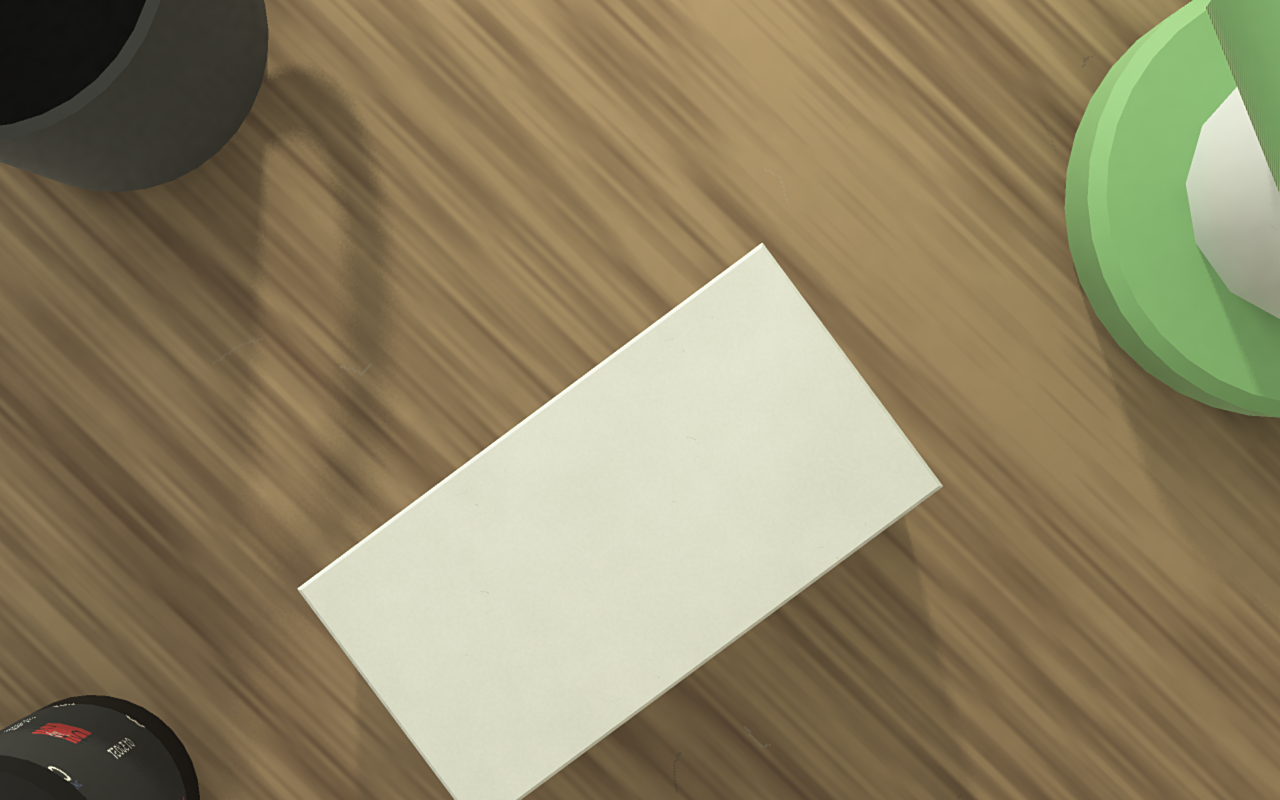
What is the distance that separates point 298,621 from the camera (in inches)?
21.02

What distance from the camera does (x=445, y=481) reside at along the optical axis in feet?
1.452

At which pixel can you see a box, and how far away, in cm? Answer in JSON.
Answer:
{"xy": [621, 535], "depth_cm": 44.2}

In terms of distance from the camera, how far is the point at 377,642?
17.43 inches

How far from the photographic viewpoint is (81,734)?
1.594 ft

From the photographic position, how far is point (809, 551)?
443 mm

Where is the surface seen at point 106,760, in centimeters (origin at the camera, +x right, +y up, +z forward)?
(-13.4, -9.0, 47.8)

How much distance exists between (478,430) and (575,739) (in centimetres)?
11.8

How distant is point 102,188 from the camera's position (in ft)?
1.718

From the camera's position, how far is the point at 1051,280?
53.3 centimetres

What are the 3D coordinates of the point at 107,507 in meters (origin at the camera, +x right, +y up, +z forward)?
(-0.149, -0.030, 0.533)

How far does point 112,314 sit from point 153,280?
0.015 m

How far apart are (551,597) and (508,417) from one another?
0.330 feet

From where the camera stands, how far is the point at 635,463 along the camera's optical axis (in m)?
0.442

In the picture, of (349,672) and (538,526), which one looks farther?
(349,672)

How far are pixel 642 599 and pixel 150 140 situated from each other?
6.68 inches

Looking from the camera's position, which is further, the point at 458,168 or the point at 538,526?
the point at 458,168
